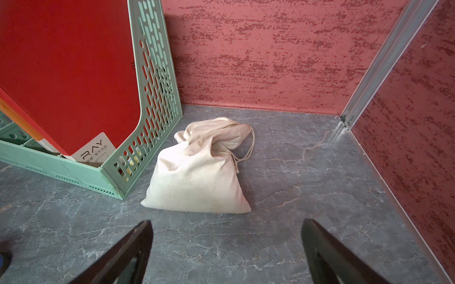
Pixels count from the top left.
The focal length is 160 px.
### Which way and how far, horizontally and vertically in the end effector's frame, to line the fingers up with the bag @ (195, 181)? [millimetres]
Left by 43 mm, down by 61 mm.

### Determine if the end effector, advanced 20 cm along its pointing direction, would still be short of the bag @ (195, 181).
No.

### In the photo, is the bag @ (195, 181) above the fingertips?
Yes.

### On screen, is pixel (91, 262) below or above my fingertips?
Below.

